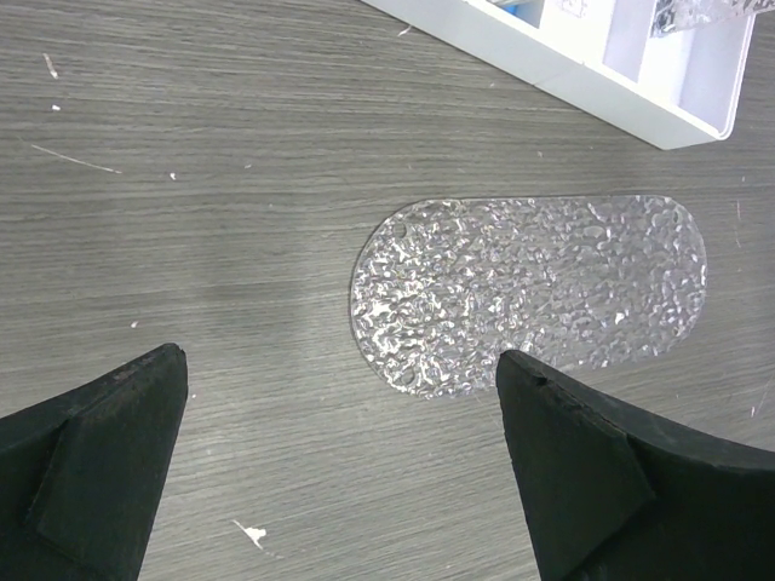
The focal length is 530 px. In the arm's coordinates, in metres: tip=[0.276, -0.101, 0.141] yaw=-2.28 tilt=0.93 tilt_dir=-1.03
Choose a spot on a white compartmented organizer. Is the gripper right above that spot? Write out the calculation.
White compartmented organizer: pixel (625, 81)
Going straight down, the gripper lands at: (245, 326)
Error right in the picture ≈ 0.214 m
Error up in the picture ≈ 0.141 m
Picture right, in the arm's axes = (cos(yaw), sin(yaw)) = (cos(-2.28), sin(-2.28)) = (-0.651, -0.759)
Picture up, in the arm's axes = (-sin(yaw), cos(yaw)) = (0.759, -0.651)
Move = error right * picture right + error up * picture up = 0.214 * (-0.651, -0.759) + 0.141 * (0.759, -0.651) = (-0.032, -0.254) m
Goal = tip + move = (0.276, -0.101) + (-0.032, -0.254) = (0.244, -0.355) m
Distance to move = sqrt((-0.032)^2 + (-0.254)^2) = 0.256 m
Lined up (within 0.02 m)? 0.256 >= 0.02, so no
